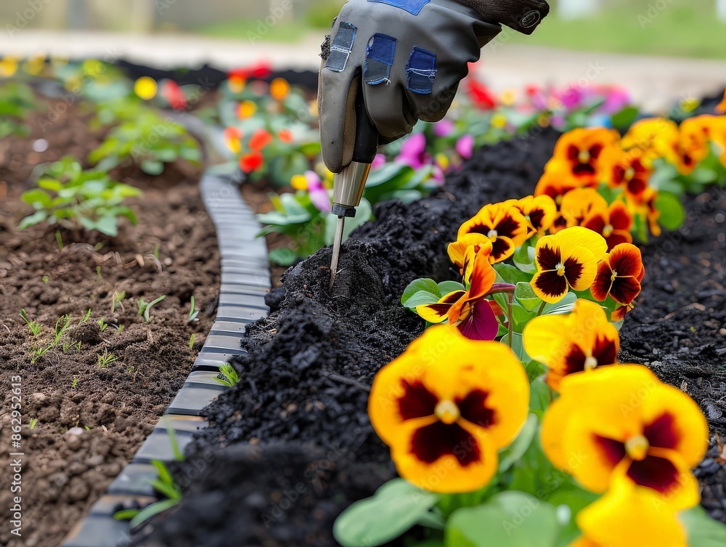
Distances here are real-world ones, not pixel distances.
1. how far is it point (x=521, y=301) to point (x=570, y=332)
It's about 0.114 meters.
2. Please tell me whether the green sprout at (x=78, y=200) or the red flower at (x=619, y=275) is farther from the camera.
It would be the green sprout.
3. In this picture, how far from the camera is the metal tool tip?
About 0.717 meters from the camera.
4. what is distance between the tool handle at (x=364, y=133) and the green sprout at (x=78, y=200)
Close to 0.384 meters.
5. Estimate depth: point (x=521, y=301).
Point (x=521, y=301) sits about 0.680 meters away.
